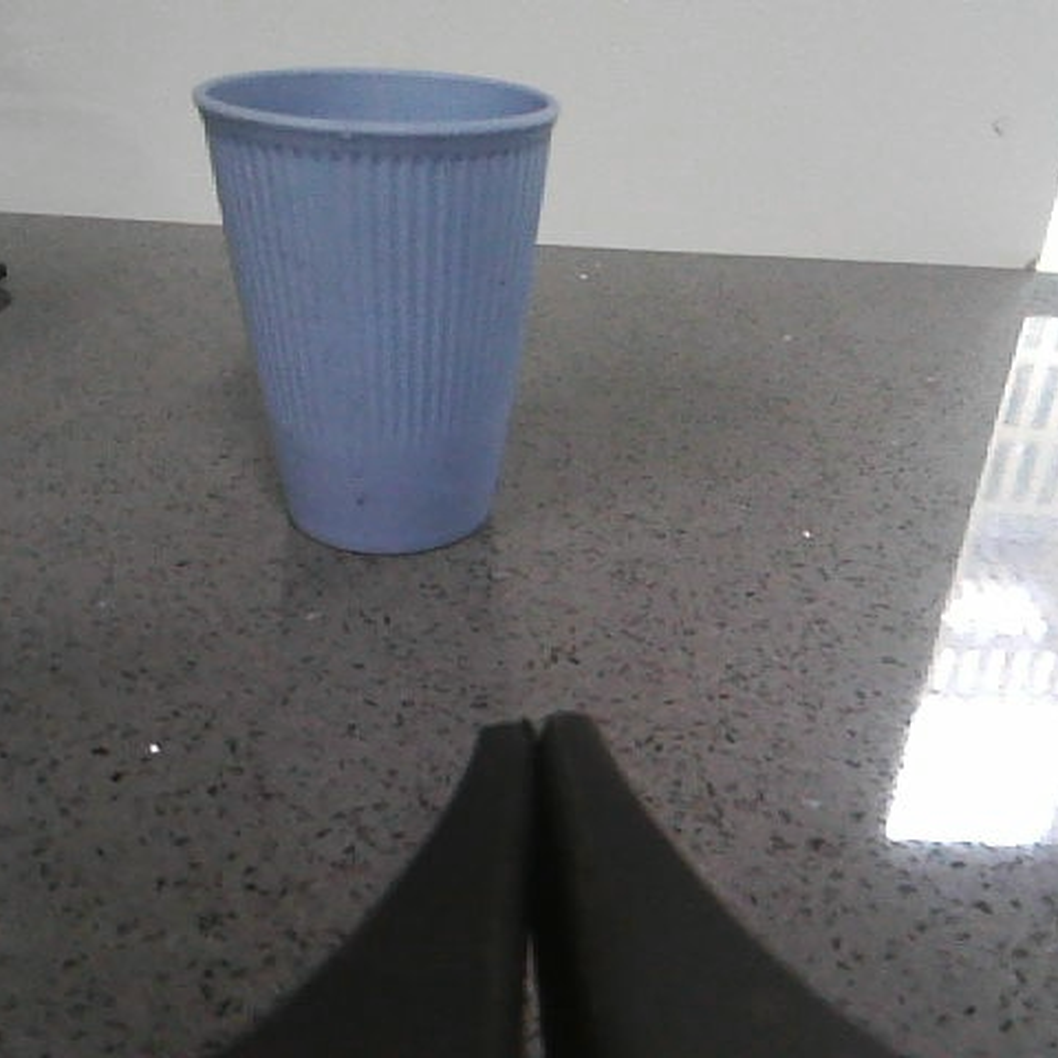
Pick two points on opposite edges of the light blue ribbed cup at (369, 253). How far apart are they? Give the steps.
True size ~ 12.6 cm
Edges: (357, 549), (377, 71)
Size in pixels = sqrt((377 - 357)**2 + (549 - 71)**2) = 478 px
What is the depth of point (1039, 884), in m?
0.20
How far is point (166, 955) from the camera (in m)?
0.17
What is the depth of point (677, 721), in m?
0.23
